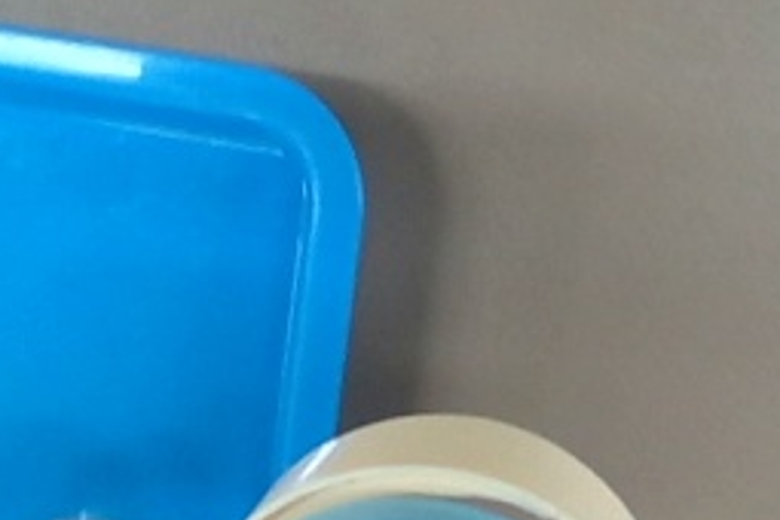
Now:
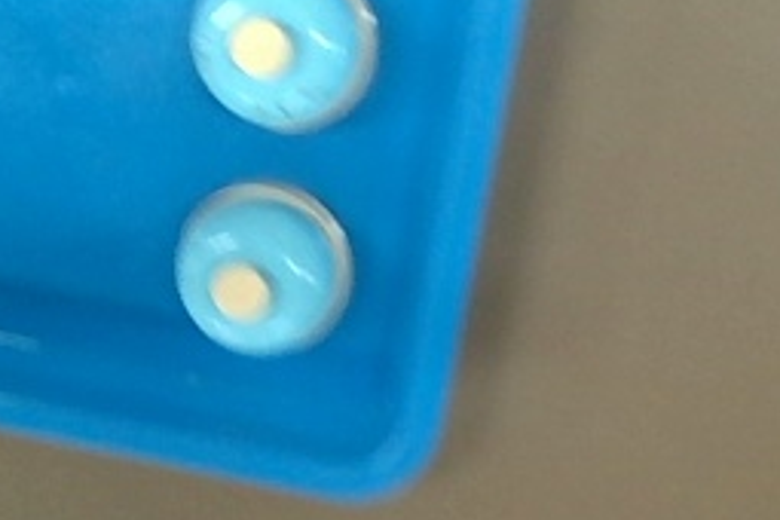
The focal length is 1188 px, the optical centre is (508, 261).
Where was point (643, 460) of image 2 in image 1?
out of view
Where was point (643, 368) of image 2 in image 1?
out of view
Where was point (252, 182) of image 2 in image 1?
out of view
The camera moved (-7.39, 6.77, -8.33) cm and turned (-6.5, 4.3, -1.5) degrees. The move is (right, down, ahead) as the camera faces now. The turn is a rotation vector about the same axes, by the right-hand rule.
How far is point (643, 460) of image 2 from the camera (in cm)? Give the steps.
In image 1: out of view, so can't triangulate
Depth ≈ 47.8 cm
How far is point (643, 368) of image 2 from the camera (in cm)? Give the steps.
In image 1: out of view, so can't triangulate
Depth ≈ 46.9 cm
